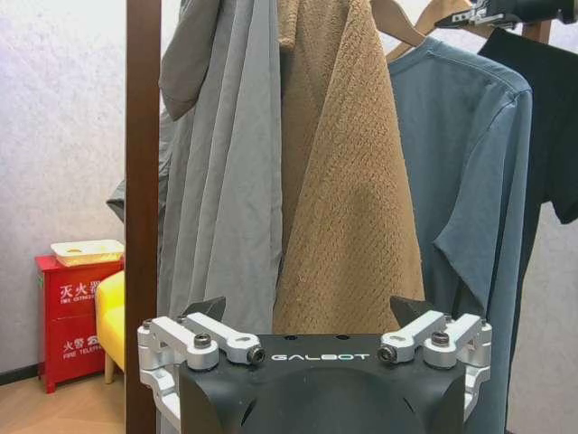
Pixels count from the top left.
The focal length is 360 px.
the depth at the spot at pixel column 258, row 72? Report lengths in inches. 11.8 inches.
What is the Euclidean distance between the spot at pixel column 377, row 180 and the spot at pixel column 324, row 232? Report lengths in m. 0.058 meters.
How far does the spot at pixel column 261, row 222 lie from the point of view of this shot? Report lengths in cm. 29.7 centimeters.
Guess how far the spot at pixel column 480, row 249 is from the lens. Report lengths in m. 0.372 meters.
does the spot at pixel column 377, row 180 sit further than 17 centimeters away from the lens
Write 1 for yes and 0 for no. 1
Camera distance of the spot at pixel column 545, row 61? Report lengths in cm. 53.7 centimeters.
